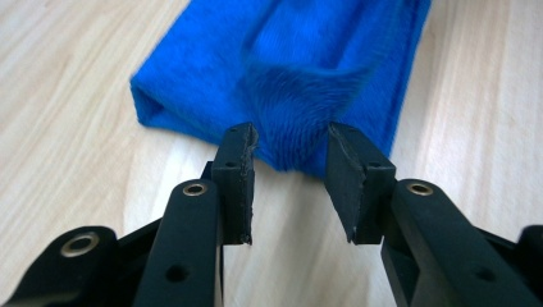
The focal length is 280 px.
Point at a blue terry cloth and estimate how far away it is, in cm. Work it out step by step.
Position in the image: (255, 45)
Opposite edges: (131, 88), (405, 88)
Size in the image = 405 − 131 = 274 px
True size ≈ 15.4 cm
Distance = focal length × true size ÷ size in the image = 280 × 15.4 ÷ 274 = 15.7 cm
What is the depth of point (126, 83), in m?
0.183
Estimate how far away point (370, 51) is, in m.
0.151
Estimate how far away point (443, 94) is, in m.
0.147
